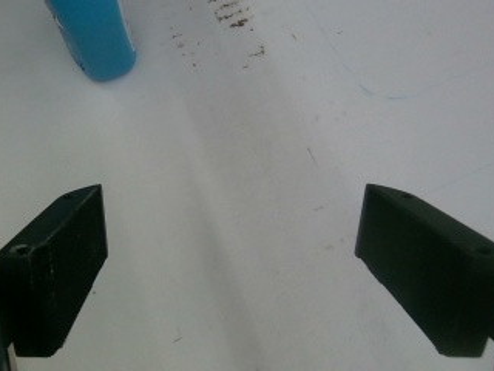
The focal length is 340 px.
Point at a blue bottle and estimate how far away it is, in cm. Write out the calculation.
Pixel: (94, 31)
Opposite edges: (67, 44), (124, 23)
Apparent size = √((124 − 67)² + (44 − 23)²) = 61 px
Actual size ≈ 4.0 cm
Depth = focal length × actual size ÷ apparent size = 340 × 4.0 ÷ 61 = 22.3 cm
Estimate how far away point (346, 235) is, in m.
0.231
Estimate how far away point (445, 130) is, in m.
0.253
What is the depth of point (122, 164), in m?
0.247
